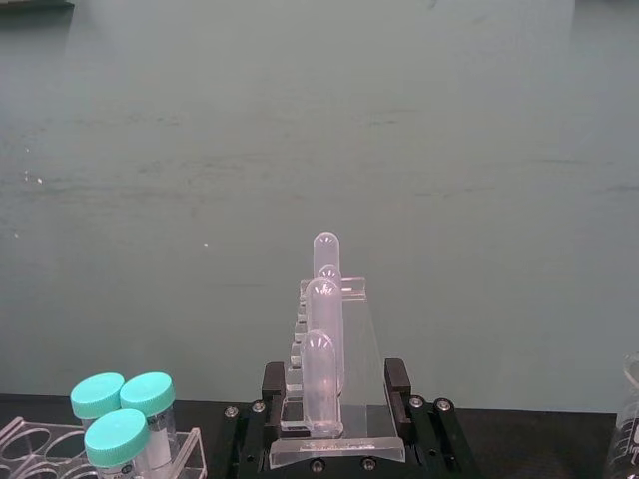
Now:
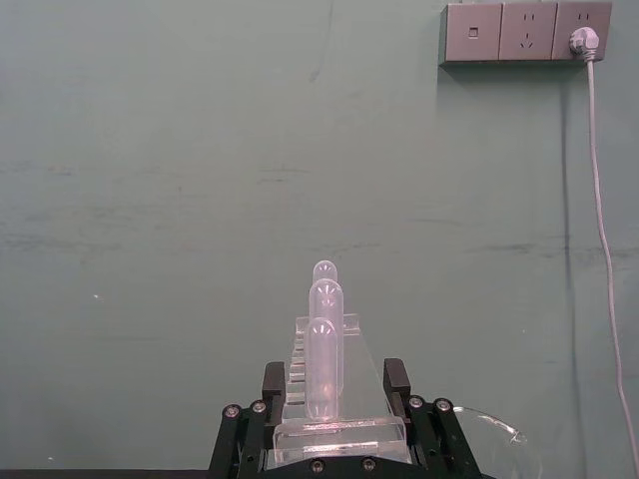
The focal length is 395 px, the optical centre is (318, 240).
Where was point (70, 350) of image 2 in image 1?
[183, 295]
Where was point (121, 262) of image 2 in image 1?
[229, 211]
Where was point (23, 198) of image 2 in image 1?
[135, 149]
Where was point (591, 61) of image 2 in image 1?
out of view
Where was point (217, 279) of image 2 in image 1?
[323, 226]
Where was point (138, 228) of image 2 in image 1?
[245, 176]
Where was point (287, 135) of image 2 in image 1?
[400, 74]
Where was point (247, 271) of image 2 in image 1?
[354, 218]
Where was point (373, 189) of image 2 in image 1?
[491, 129]
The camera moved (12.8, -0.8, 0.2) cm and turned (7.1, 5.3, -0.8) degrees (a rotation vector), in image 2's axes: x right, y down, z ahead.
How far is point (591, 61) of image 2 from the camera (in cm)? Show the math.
In image 1: out of view, so can't triangulate
Depth by eye ≈ 60.8 cm
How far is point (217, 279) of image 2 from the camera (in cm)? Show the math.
In image 1: (323, 226)
Lens distortion: small
Corrected for the turn = (323, 226) rotated by (-7.1, -5.3, 0.8) degrees = (286, 275)
Shift in x = 286 - 217 = 69 px
Pixels from centre = 286 - 318 = -32 px
Depth = (focal length × move right - pixels from centre × move ahead) / shift = (395 × 12.8 - (-32) × 0.2) / 69 = (5056 - (-6.4)) / 69 = 5062.4 / 69 = 73.4 cm
